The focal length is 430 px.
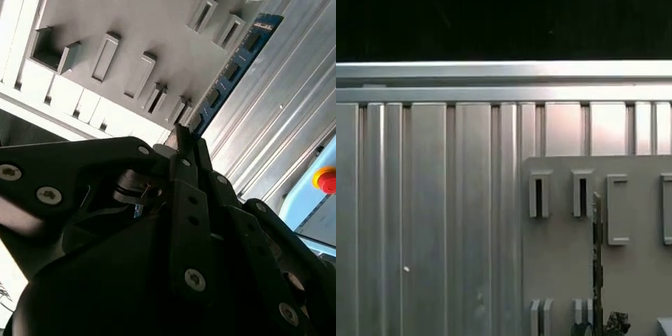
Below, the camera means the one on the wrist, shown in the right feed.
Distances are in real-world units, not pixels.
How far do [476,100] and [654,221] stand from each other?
0.188 m

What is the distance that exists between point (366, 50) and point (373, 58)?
0.029 m

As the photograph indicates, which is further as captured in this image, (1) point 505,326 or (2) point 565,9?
(2) point 565,9

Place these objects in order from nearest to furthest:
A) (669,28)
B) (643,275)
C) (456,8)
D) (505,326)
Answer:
1. (643,275)
2. (505,326)
3. (669,28)
4. (456,8)

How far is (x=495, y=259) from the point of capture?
0.382m

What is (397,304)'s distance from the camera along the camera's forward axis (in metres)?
0.397

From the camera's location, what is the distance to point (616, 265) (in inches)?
14.13

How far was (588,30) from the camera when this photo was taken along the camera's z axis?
116.7 centimetres

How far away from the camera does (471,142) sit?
15.23 inches

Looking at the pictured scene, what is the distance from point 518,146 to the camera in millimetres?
381

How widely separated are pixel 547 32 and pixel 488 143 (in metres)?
0.889

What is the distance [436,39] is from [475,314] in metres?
1.005

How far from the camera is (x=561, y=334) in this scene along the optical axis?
0.367 m

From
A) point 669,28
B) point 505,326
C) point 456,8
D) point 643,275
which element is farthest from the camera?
point 456,8

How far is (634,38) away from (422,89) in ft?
3.010

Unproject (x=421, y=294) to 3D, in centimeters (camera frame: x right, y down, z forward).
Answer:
(-7.2, 11.2, 39.3)

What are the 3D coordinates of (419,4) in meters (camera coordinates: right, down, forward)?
(-0.238, -0.466, 1.257)

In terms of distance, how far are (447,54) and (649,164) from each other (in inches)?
38.56

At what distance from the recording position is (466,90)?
0.386 metres

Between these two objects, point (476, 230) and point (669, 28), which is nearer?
point (476, 230)

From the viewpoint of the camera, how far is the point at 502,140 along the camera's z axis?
1.253 feet

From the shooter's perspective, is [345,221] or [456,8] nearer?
[345,221]

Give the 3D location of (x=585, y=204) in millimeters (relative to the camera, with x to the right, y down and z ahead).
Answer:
(68, 30, 352)
